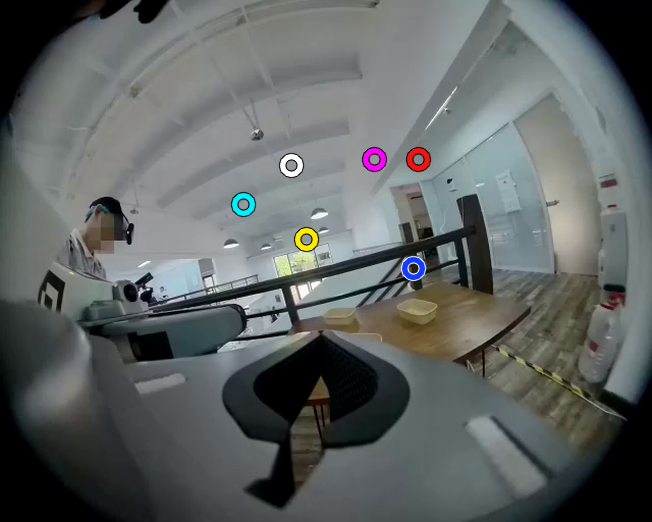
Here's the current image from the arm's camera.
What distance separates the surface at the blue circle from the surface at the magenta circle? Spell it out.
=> One hundred ninety-four centimetres.
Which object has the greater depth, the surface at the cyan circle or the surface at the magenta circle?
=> The surface at the cyan circle.
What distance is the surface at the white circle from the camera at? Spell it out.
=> Three hundred forty-nine centimetres.
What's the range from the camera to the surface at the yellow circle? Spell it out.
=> Five hundred fifty-seven centimetres.
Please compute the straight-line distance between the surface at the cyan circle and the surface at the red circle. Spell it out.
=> Five hundred one centimetres.
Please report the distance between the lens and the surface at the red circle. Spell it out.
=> Three hundred six centimetres.
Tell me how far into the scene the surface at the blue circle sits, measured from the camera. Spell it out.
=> Two hundred twenty-nine centimetres.
